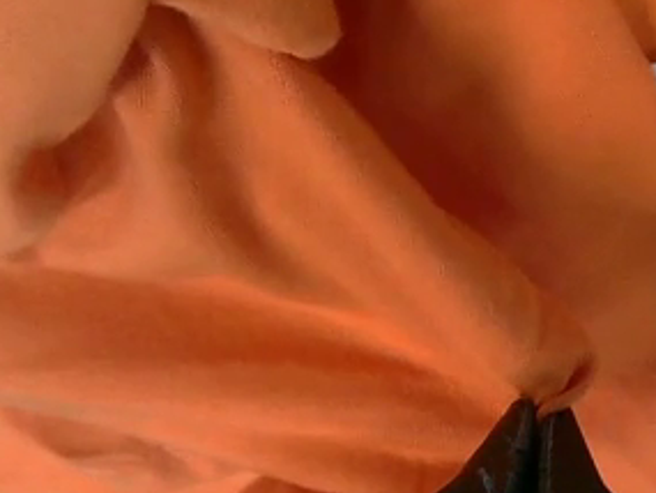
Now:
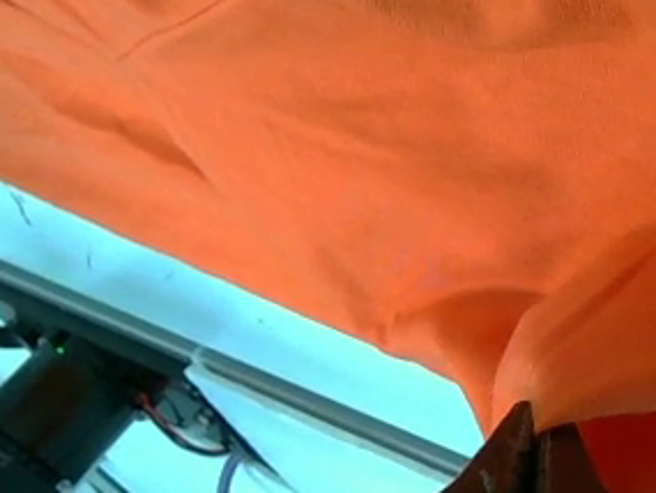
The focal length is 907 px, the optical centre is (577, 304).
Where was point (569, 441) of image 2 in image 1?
on the gripper
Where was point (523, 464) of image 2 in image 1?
on the gripper
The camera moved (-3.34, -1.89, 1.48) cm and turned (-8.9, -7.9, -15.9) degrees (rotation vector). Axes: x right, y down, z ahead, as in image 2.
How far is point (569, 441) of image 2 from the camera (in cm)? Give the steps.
Match in image 1: it moves with the camera, so can't triangulate
Depth ≈ 12.5 cm
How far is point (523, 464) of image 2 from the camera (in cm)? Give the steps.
Match in image 1: it moves with the camera, so can't triangulate
Depth ≈ 11.5 cm
